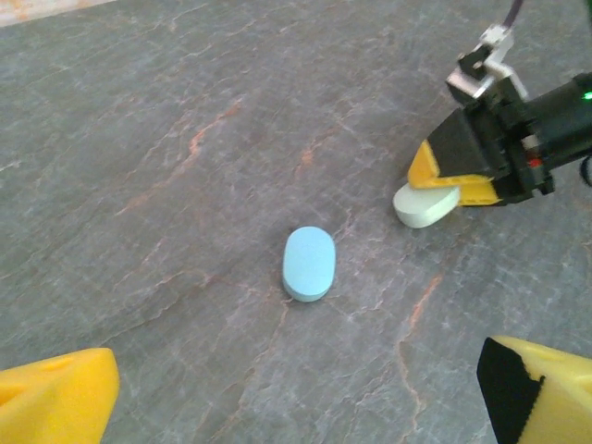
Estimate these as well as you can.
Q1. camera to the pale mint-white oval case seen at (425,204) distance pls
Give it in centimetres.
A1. 31

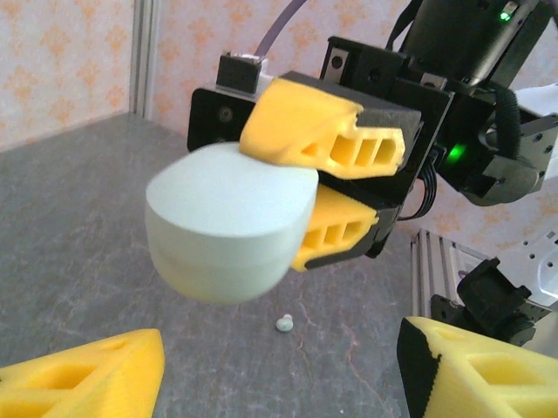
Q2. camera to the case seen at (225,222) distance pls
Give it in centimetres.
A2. 7

